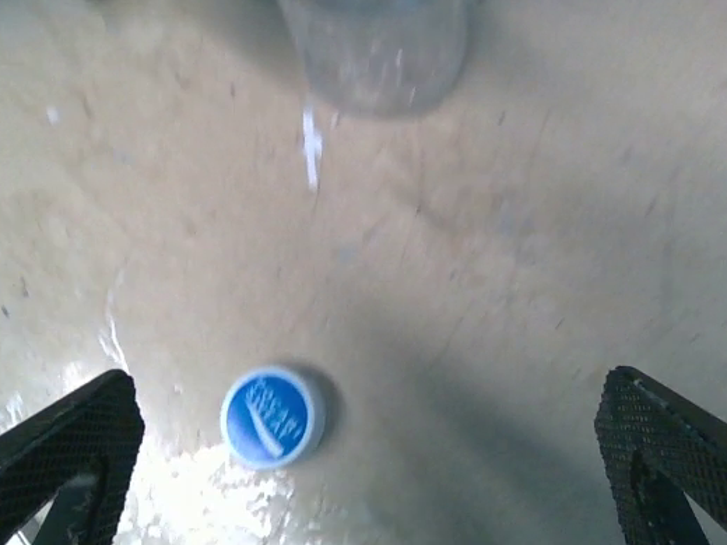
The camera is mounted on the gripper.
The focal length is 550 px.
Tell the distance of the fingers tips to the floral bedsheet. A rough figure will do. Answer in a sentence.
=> I can't see the floral bedsheet here.
